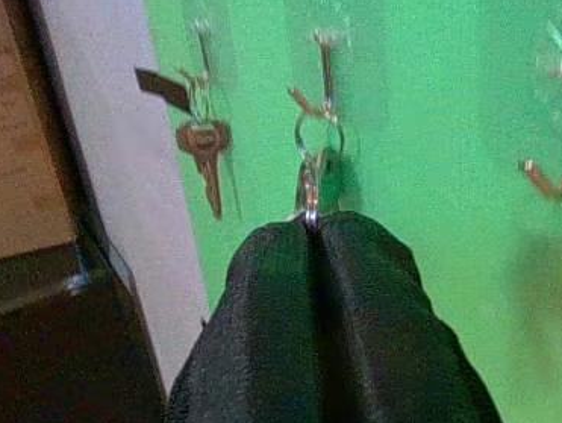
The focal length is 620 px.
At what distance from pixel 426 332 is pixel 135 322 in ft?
2.306

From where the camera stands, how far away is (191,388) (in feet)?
0.218

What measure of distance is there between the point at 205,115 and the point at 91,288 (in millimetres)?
453

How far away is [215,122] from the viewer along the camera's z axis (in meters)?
0.291

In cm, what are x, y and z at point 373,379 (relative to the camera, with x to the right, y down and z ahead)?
(0.9, 1.7, 6.4)

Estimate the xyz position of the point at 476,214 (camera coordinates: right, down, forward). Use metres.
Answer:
(0.049, 0.001, 0.155)

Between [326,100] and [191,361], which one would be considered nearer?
[191,361]

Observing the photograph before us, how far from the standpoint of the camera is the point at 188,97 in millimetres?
326

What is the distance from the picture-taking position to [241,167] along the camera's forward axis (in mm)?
292

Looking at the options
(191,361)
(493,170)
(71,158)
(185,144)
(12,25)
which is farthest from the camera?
(71,158)

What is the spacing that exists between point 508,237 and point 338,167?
0.226ft

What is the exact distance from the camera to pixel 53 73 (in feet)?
2.462

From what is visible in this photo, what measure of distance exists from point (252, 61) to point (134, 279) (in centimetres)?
51.9

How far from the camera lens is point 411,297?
7.6 centimetres

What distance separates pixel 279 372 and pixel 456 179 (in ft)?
0.353

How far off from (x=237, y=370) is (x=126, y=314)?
69.7 centimetres

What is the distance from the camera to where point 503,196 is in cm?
14.5

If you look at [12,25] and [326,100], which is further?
[12,25]

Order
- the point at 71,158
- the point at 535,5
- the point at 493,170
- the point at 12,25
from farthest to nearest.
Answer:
1. the point at 71,158
2. the point at 12,25
3. the point at 493,170
4. the point at 535,5

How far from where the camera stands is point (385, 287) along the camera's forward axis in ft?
0.248

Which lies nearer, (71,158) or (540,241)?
(540,241)

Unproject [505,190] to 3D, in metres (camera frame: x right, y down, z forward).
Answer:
(0.052, -0.005, 0.144)

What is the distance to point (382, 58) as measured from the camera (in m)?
0.170
